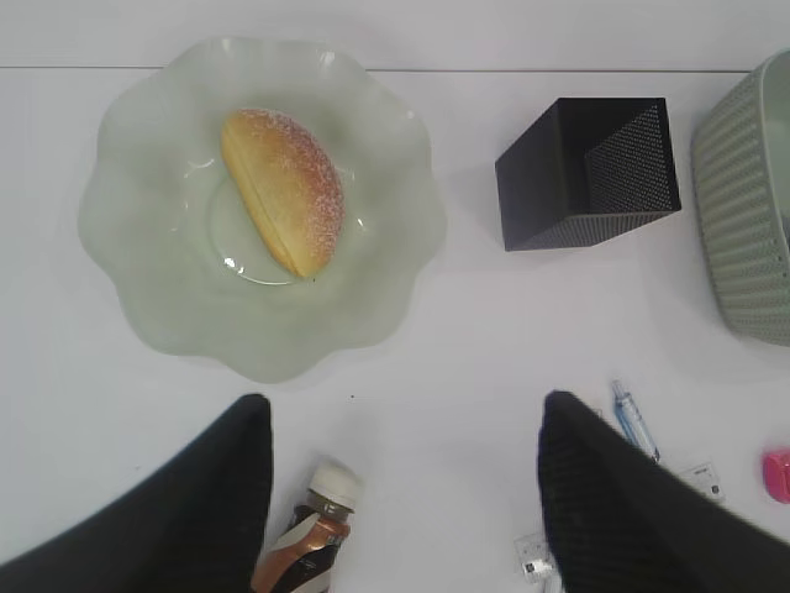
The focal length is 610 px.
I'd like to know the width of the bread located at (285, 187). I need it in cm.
~6.2 centimeters
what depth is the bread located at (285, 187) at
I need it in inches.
~14.6 inches
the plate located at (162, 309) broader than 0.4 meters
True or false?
false
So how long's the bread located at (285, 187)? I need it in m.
~0.111 meters
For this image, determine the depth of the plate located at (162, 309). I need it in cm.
~36.8 centimeters
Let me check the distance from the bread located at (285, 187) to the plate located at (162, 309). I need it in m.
~0.105 meters
